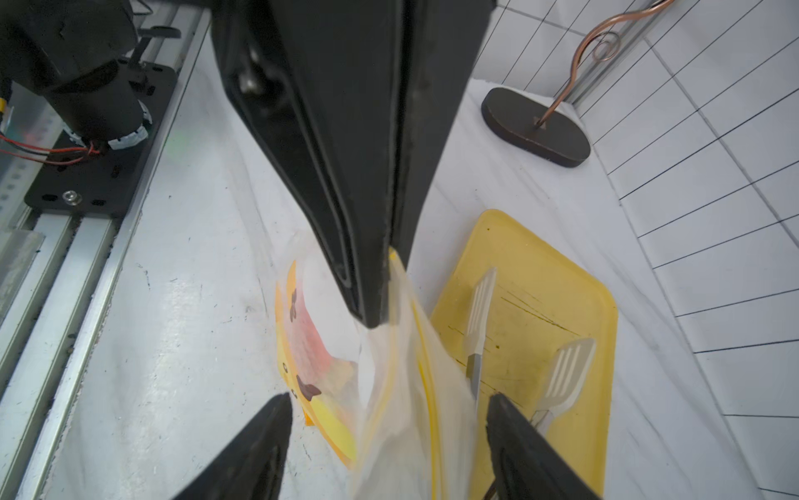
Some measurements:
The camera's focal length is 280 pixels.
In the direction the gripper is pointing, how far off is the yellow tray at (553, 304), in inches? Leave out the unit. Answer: 9.3
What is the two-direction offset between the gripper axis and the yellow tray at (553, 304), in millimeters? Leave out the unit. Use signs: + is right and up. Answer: [+213, -134]
